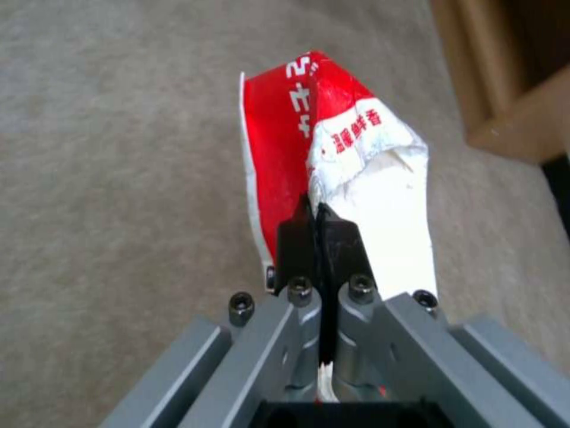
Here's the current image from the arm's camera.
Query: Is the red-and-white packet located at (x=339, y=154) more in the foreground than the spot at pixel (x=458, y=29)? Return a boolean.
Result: true
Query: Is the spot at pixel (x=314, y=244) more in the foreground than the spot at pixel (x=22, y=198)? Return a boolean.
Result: true
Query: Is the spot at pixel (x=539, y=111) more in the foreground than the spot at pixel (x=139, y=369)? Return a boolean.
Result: false
